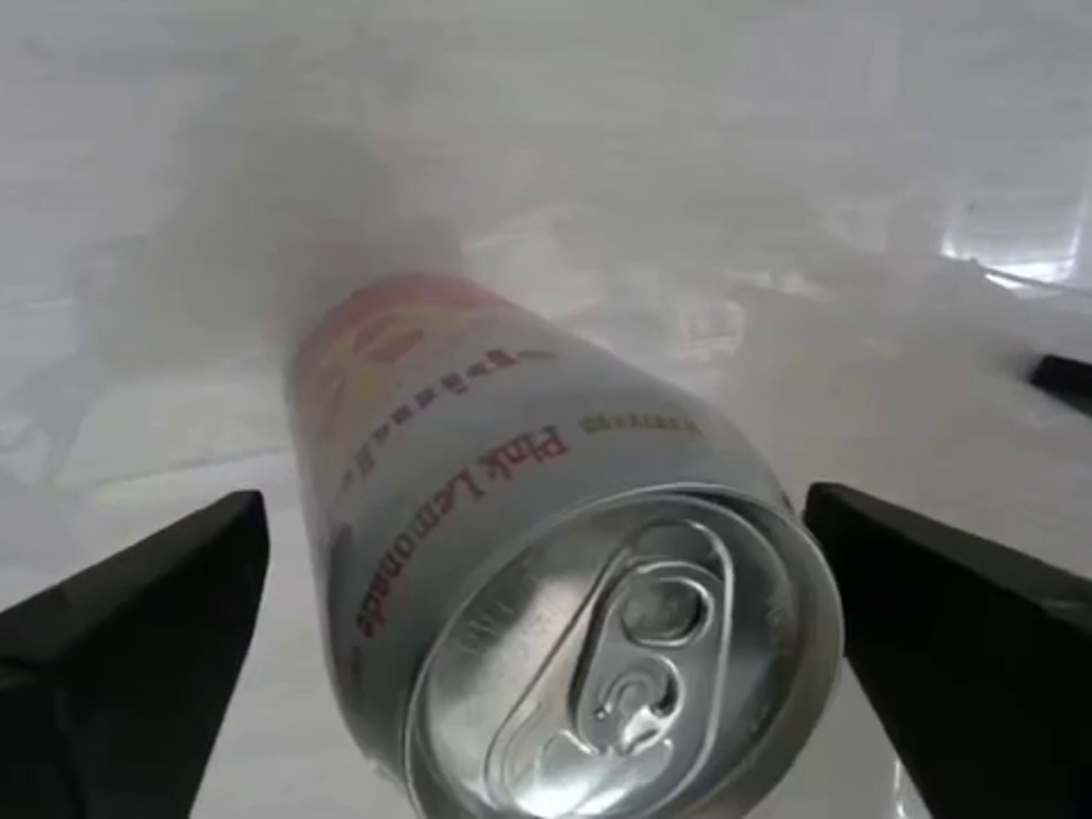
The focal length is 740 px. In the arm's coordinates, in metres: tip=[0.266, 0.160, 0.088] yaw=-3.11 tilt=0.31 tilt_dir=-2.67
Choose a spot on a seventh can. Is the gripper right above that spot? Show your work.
Seventh can: pixel (526, 604)
Spot straight below the gripper: (530, 535)
Error right in the picture ≈ -0.009 m
Error up in the picture ≈ 0.002 m
Picture right, in the arm's axes = (cos(yaw), sin(yaw)) = (cos(-3.11), sin(-3.11)) = (-1.000, -0.032)
Picture up, in the arm's axes = (-sin(yaw), cos(yaw)) = (0.032, -1.000)
Move = error right × picture right + error up × picture up = -0.009 × (-1.000, -0.032) + 0.002 × (0.032, -1.000) = (0.009, -0.002) m
New position = tip + move = (0.266, 0.160) + (0.009, -0.002) = (0.275, 0.158) m
Length of the move = √(0.009² + (-0.002)²) = 0.009 m
Lined up (within 0.02 m)? 0.009 < 0.02, so yes
